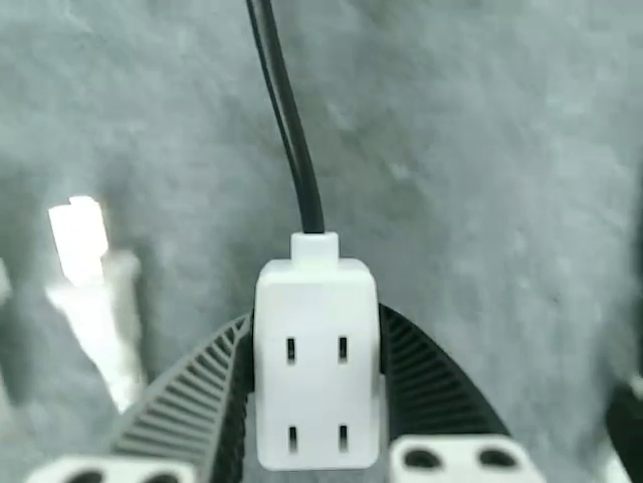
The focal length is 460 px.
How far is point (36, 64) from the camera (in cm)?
9.3
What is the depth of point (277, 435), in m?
0.098
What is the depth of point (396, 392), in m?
0.085
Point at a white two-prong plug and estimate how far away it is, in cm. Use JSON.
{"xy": [315, 307], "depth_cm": 9.3}
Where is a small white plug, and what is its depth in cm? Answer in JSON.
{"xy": [96, 301], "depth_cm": 10.1}
